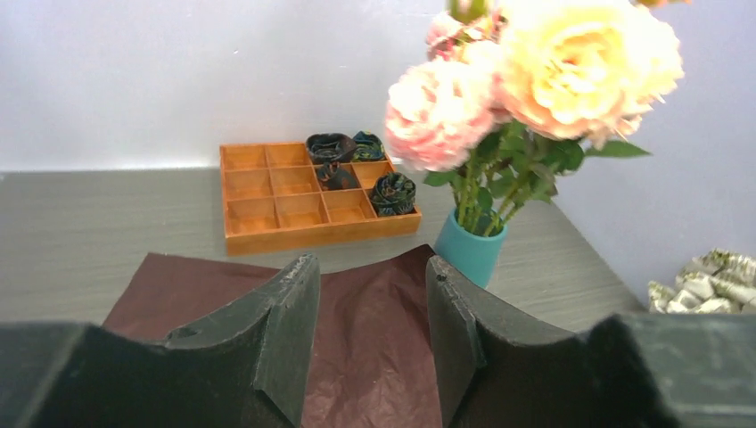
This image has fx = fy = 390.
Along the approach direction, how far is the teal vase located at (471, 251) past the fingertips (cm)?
18.0 centimeters
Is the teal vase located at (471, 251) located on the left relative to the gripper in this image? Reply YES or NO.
NO
